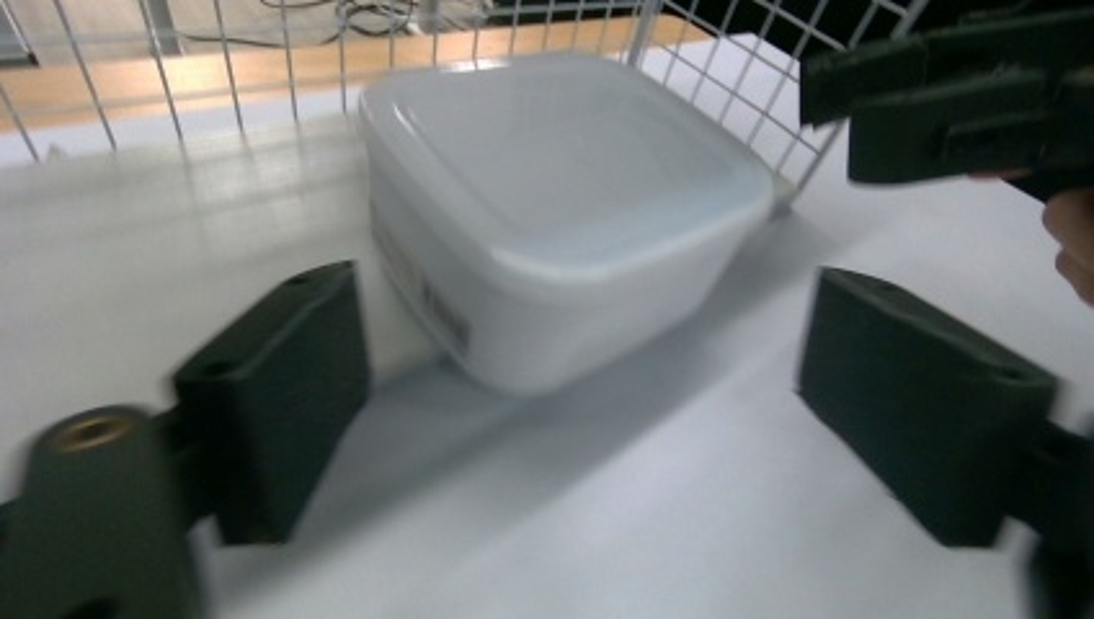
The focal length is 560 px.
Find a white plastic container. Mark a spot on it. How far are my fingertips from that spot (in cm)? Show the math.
Where the fingertips would meet: at (597, 319), depth ≈ 11.2 cm
White plastic container: at (571, 199), depth ≈ 16.4 cm
Forward = object depth - fingertip depth = 16.4 - 11.2 = 5.2 cm
Right of the fingertips ≈ -0.3 cm
Down from the fingertips ≈ -3.4 cm
Total distance = √(forward² + right² + down²) = √(5.2² + (-0.3)² + (-3.4)²) = 6.2 cm
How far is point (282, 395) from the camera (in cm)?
7.4
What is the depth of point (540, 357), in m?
0.17
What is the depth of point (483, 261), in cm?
14.3
